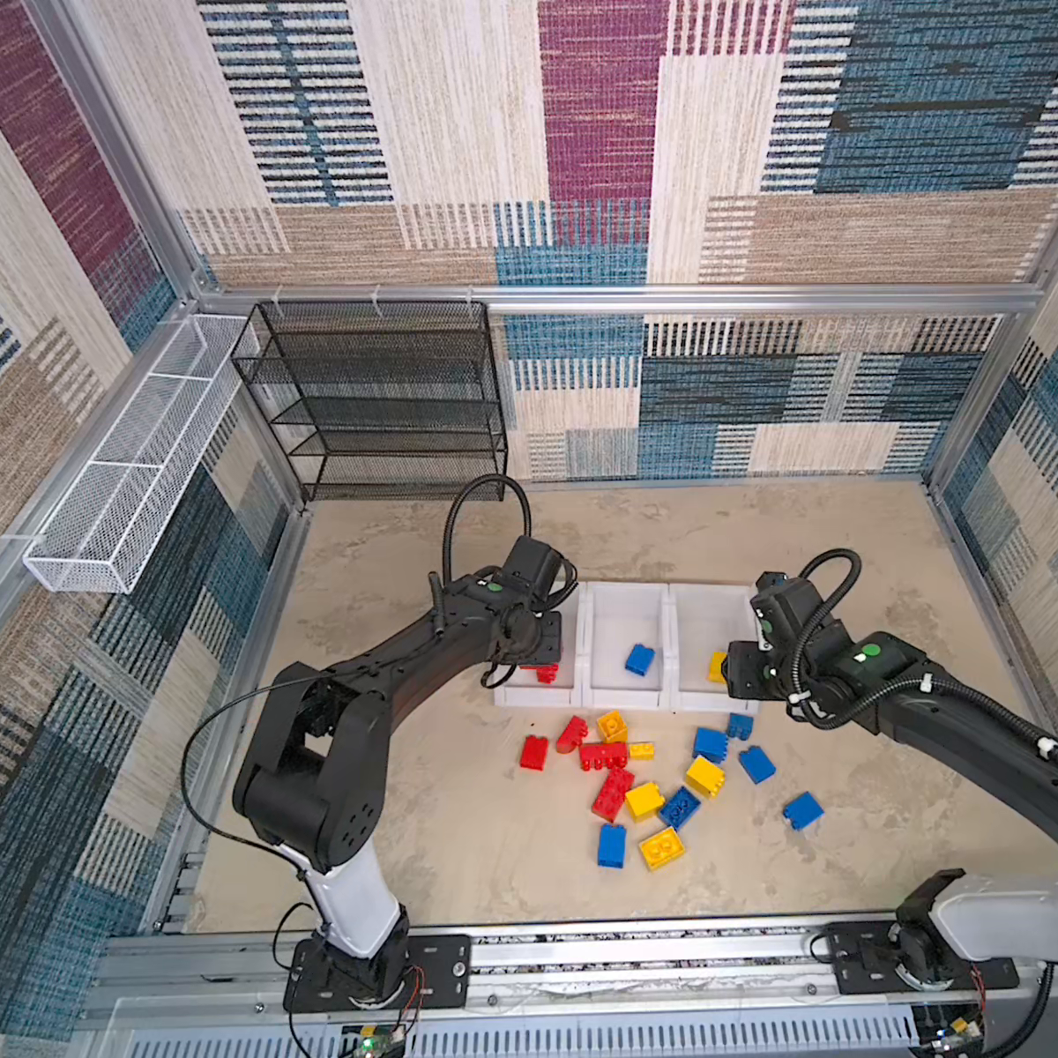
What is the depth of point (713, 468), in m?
1.26
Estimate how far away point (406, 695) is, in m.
0.54
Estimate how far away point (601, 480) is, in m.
1.26
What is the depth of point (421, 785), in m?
0.89
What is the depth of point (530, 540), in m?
0.75
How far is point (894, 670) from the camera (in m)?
0.58
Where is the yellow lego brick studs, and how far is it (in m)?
(614, 729), 0.894 m
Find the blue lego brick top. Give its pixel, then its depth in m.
(739, 726), 0.907 m
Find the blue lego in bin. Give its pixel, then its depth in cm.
(640, 658), 99.7 cm
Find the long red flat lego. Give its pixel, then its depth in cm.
(615, 754), 88.0 cm
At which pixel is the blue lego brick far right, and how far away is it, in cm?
(803, 810), 85.4 cm
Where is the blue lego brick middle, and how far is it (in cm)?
(757, 767), 89.3 cm
